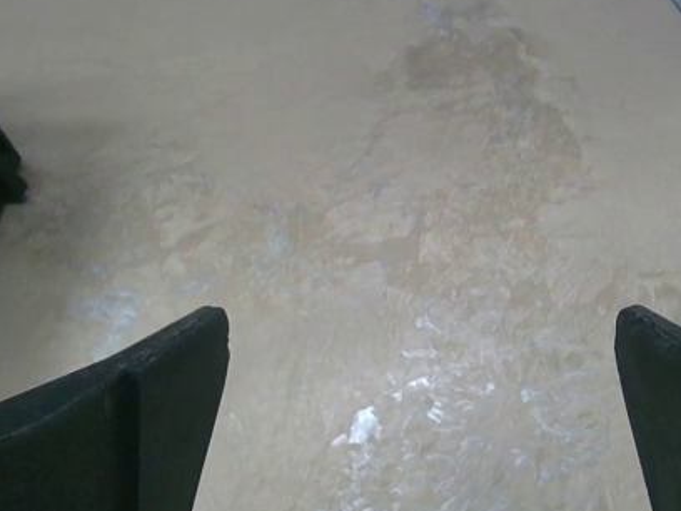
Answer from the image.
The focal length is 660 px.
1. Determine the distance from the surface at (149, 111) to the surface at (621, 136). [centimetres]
Around 25.6 centimetres
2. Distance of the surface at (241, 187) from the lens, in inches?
Around 13.2 inches
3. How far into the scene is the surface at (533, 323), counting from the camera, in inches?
Around 11.1 inches
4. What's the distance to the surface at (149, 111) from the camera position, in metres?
Around 0.368 metres
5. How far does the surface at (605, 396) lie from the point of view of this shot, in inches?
Around 10.3 inches
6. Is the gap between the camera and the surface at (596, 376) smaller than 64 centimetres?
Yes
